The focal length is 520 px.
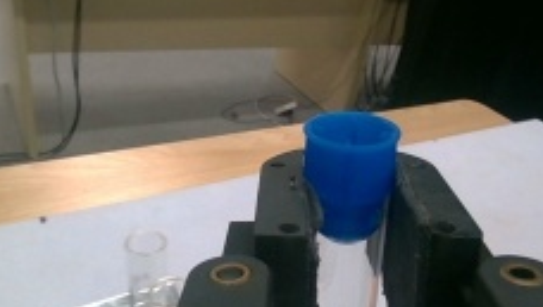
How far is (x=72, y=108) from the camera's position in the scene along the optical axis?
1.685 m

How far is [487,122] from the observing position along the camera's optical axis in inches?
26.49

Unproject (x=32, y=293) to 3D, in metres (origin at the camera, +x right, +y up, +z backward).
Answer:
(-0.140, -0.082, -0.300)

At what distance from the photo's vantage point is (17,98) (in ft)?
5.168

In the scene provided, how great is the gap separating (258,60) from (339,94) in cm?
64.4

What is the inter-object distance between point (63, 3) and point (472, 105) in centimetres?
113.4

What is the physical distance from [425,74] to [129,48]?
881mm

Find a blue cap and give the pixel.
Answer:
(351, 174)

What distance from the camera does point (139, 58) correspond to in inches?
92.91

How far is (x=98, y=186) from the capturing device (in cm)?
43.0

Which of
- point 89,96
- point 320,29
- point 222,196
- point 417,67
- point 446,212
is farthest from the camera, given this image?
point 89,96

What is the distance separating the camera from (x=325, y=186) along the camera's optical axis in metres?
0.096

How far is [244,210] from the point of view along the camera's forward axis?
0.402 m

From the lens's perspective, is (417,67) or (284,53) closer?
(417,67)

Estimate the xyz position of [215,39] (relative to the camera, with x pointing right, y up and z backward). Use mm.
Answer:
(-177, 364, -1684)

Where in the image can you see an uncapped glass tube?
[148, 272]

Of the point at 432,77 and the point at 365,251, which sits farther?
the point at 432,77

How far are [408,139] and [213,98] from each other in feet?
5.237

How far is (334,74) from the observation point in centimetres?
208.4
